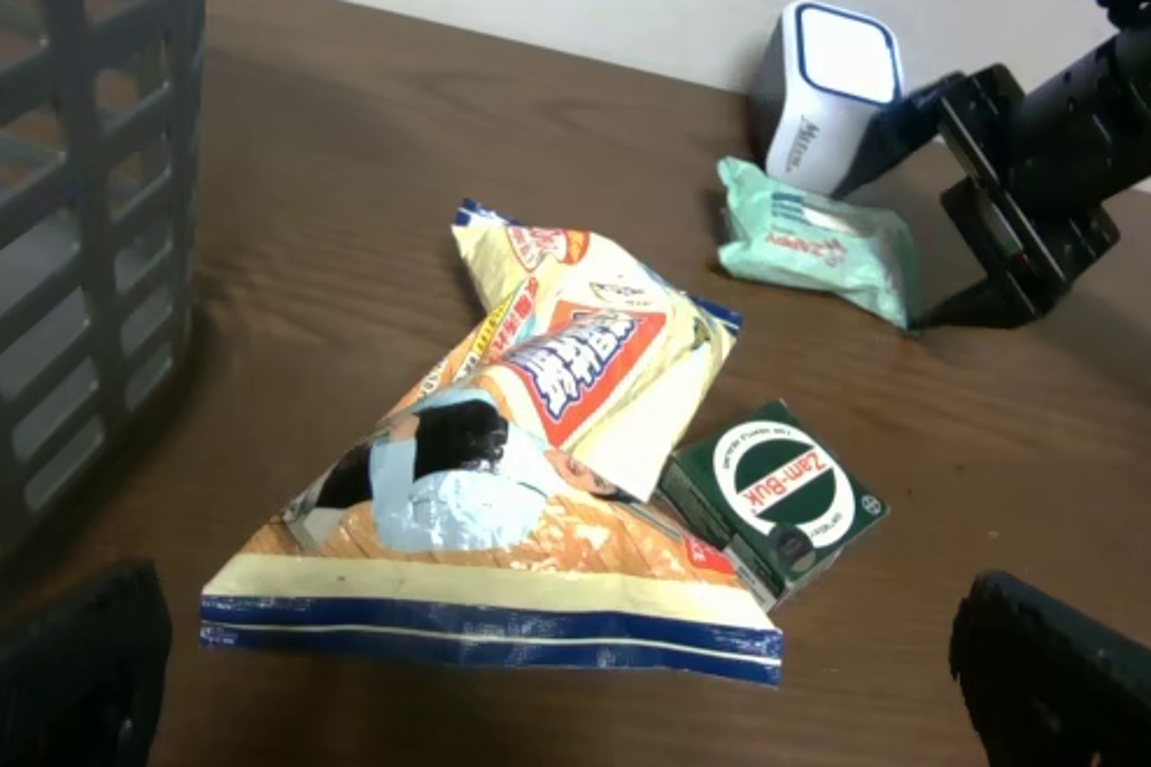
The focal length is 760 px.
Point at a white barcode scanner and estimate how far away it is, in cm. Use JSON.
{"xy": [830, 87], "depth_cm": 47.0}
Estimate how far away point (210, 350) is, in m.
0.29
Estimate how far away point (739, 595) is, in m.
0.18
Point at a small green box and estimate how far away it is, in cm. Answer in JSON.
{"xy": [777, 500], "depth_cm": 27.2}
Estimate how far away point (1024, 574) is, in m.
0.31
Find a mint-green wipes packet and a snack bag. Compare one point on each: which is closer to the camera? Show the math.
Mint-green wipes packet: at (823, 236), depth ≈ 41.6 cm
Snack bag: at (509, 465), depth ≈ 17.8 cm
Depths: 17.8 < 41.6
Answer: snack bag
